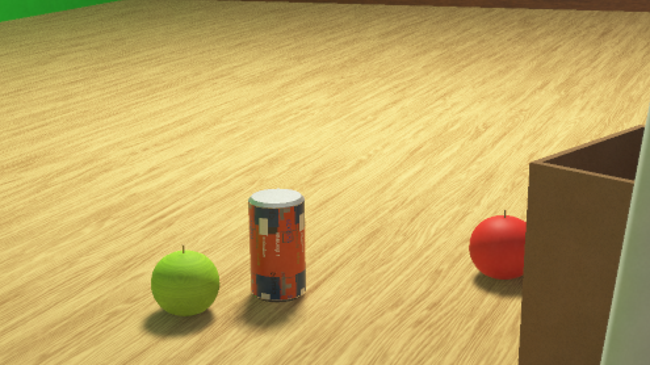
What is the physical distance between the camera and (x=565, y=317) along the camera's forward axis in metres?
0.911

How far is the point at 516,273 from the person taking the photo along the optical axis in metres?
1.190

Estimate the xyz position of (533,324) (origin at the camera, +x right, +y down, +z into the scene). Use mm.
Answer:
(196, 134, 937)

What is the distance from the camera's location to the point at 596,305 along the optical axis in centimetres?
88.5

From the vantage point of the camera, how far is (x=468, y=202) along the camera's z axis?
1.515 meters

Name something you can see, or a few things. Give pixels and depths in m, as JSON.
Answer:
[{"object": "can", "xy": [277, 244], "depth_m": 1.126}]

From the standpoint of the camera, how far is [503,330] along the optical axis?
1.076 meters

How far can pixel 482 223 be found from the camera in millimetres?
1206

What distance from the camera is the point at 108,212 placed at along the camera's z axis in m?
1.485

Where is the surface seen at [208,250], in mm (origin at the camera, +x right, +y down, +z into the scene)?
(-158, 91, 1322)

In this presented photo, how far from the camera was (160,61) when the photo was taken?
2.848 meters
